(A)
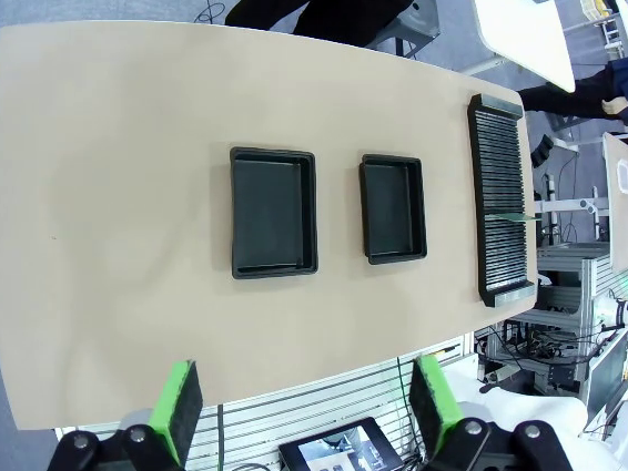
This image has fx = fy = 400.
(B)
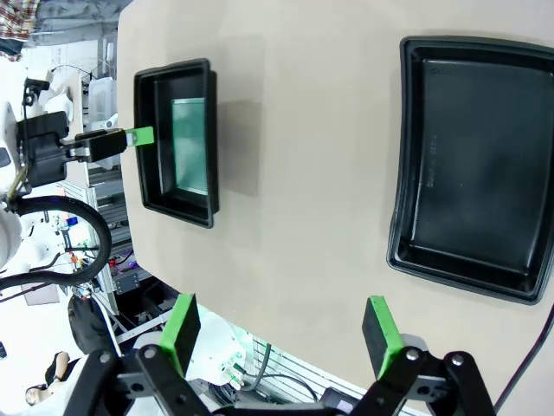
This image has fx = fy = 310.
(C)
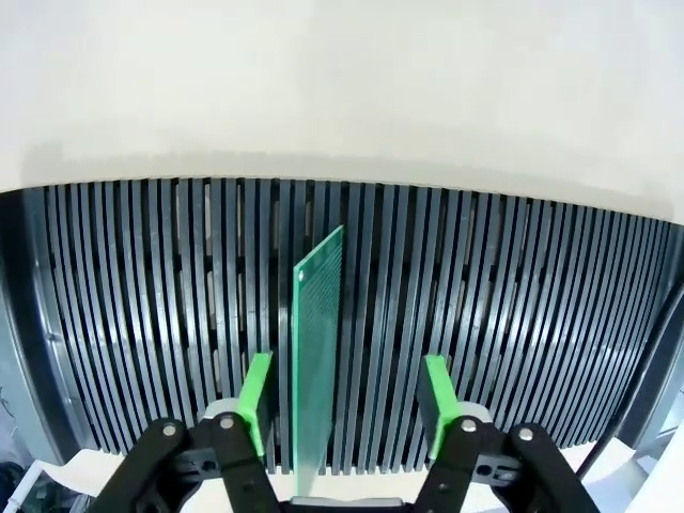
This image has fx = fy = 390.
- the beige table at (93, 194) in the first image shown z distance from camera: 0.487 meters.
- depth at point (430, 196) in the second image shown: 0.242 meters.
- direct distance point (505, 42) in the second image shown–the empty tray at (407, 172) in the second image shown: 0.130 meters.
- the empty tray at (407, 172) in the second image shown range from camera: 0.223 meters.
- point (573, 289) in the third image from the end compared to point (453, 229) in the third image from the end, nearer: Point (453, 229) in the third image from the end.
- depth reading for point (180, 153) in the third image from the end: 0.546 meters.
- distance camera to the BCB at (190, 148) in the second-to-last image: 0.378 meters.
